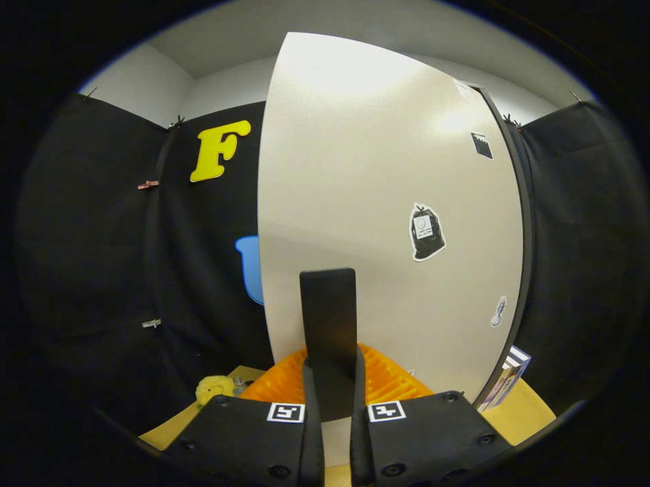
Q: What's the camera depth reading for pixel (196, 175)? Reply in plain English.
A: It's roughly 74.7 centimeters from the lens.
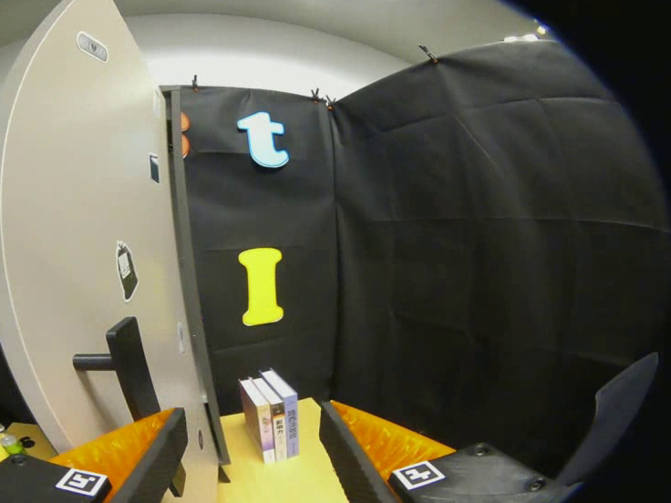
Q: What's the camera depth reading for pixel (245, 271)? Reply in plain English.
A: It's roughly 96.2 centimeters from the lens.
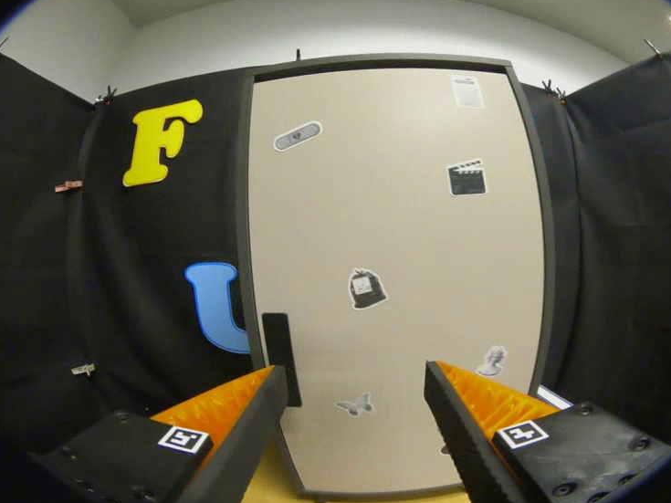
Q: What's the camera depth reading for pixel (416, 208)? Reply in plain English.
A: It's roughly 30.1 centimeters from the lens.
